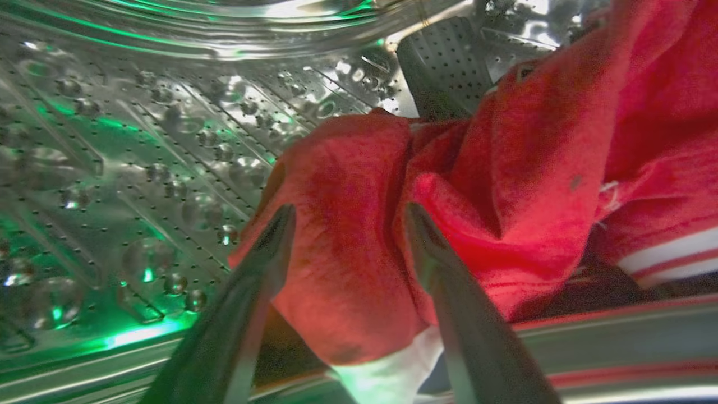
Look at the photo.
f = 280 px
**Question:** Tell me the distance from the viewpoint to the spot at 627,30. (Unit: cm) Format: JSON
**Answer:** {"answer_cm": 10.2}

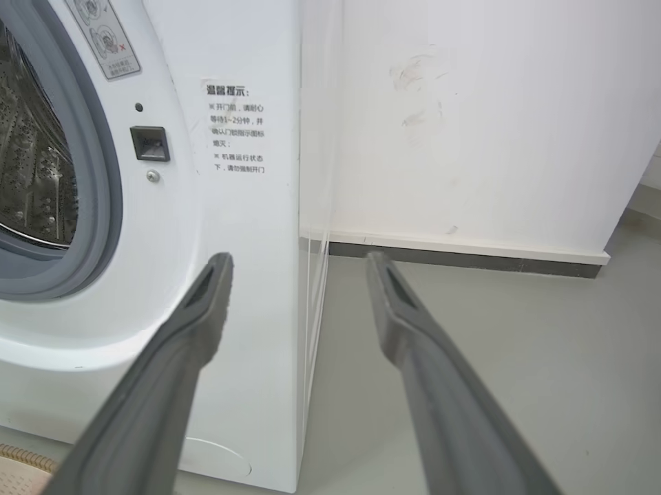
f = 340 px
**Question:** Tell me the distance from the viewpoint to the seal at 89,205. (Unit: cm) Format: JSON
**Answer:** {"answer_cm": 23.4}

